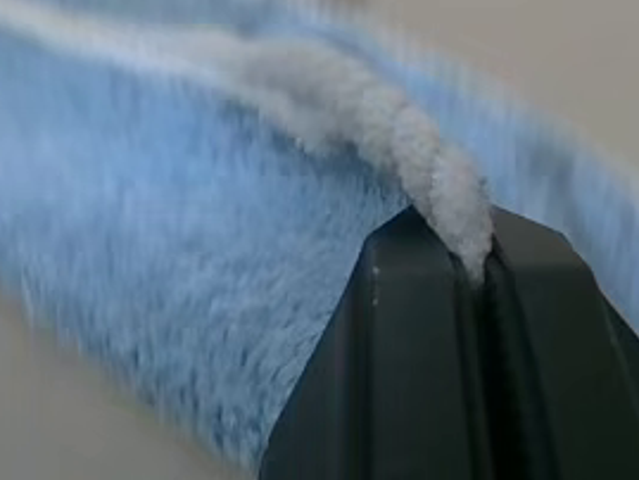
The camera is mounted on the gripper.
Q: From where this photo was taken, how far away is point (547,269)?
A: Around 7.6 centimeters.
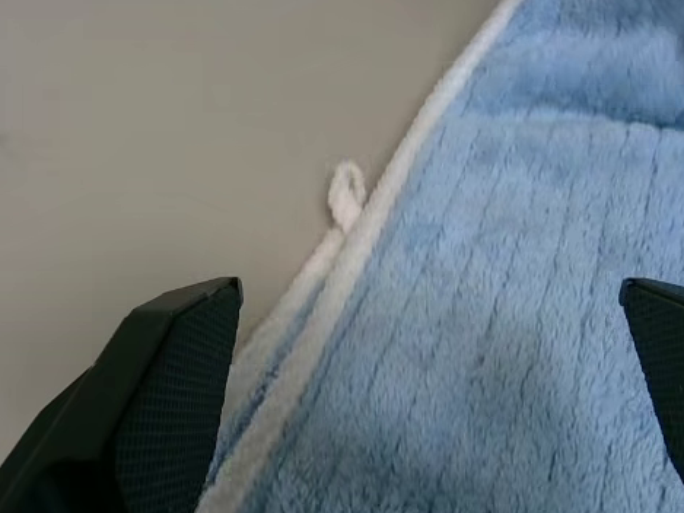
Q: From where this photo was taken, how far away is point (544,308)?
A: Around 14.1 centimeters.
